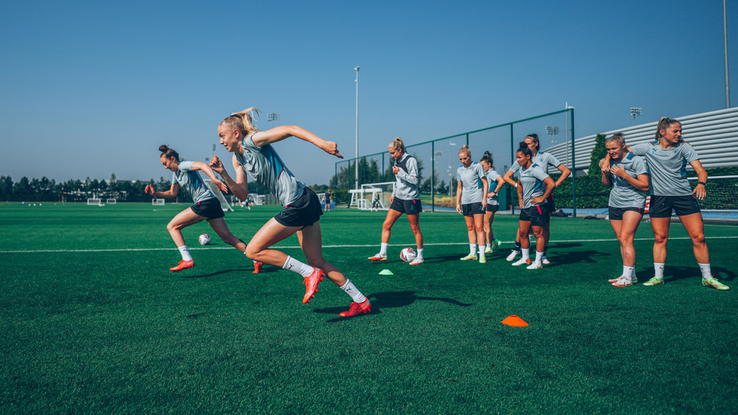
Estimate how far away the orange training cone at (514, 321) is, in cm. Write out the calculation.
Edges: (500, 321), (527, 322)
Actual span ≈ 22.5 cm
Span in the image = sqrt((527 - 500)^2 + (322 - 321)^2) = 27 px
Focal length ≈ 440 px
Distance = focal length * actual span / span in the image = 440 * 22.5 / 27 = 366.7 cm
